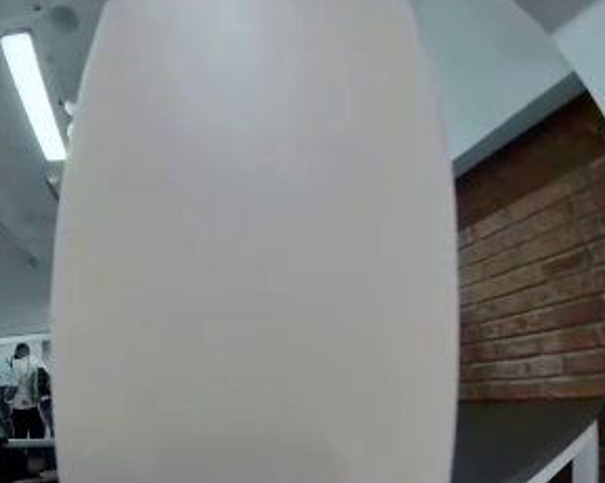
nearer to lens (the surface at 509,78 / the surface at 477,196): the surface at 509,78
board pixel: 255,309
